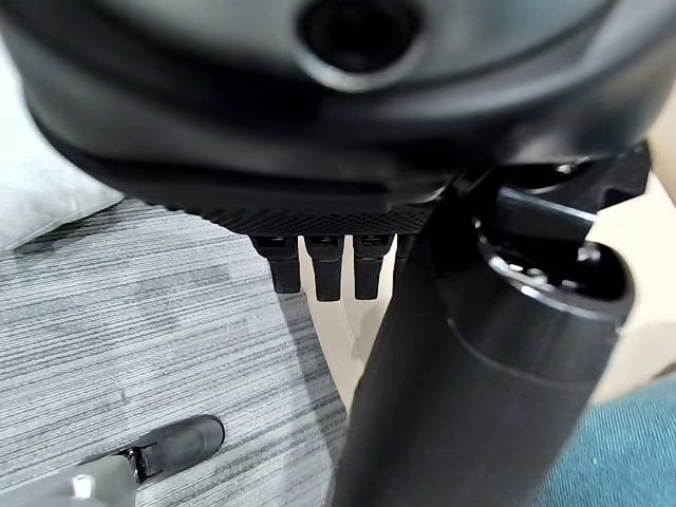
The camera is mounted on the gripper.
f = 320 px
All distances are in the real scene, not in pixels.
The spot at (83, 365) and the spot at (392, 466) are 632 mm apart.
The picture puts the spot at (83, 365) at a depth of 516 mm.
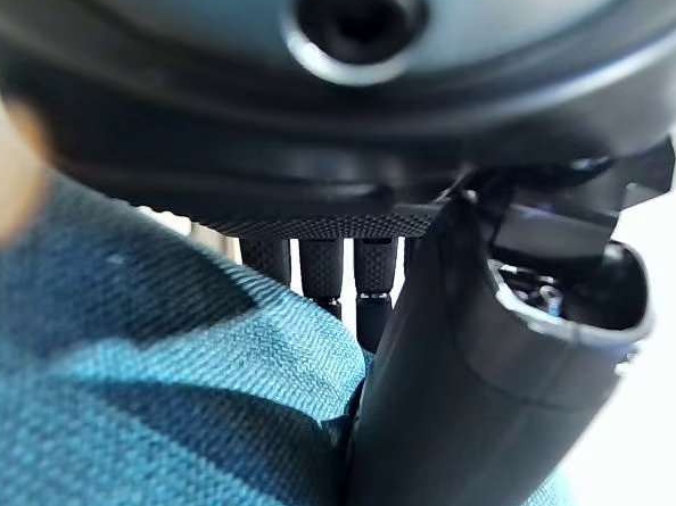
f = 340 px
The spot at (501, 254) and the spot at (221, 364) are 62 mm apart.
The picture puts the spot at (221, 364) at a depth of 75 mm.
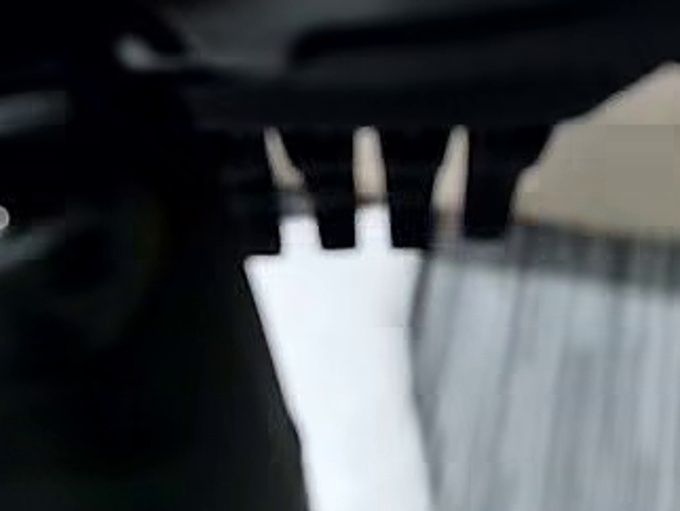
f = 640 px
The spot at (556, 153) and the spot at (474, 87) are 469 mm apart.
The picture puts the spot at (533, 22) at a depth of 63 mm.
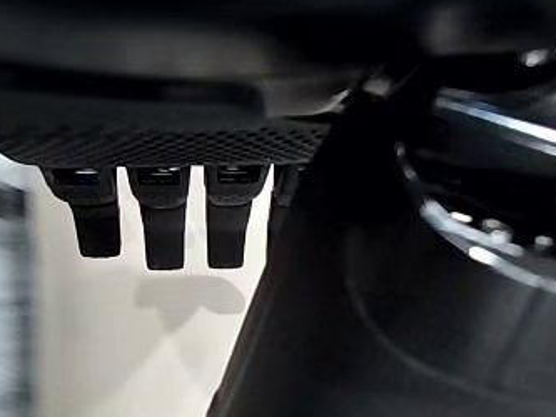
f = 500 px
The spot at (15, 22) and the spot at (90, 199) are 98 mm apart.
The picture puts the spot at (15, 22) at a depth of 51 mm.
